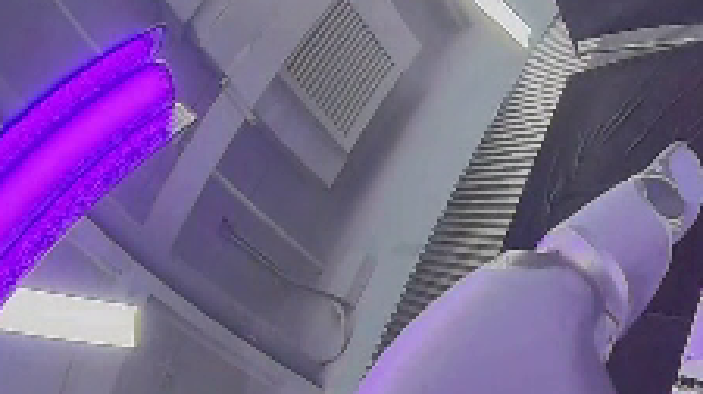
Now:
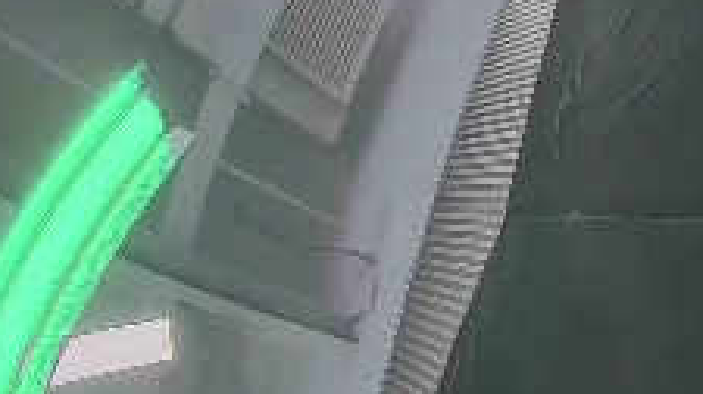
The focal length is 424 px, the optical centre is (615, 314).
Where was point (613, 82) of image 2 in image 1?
[606, 179]
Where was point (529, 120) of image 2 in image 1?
[522, 200]
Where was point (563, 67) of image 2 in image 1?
[560, 157]
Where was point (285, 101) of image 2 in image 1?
[289, 132]
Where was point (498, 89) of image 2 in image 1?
[495, 166]
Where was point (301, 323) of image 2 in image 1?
[269, 355]
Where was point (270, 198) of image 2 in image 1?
[259, 222]
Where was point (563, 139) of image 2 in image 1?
[552, 225]
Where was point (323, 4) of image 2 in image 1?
[340, 49]
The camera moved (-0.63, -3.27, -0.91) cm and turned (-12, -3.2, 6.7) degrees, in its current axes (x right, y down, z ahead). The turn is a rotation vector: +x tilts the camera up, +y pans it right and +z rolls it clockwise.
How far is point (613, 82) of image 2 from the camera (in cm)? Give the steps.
Same point in image 1: (606, 179)
Lens distortion: too large to triangulate
Depth ~ 101.0 cm
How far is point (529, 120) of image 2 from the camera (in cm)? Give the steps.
Same point in image 1: (522, 200)
Lens distortion: too large to triangulate
Depth ~ 114.2 cm
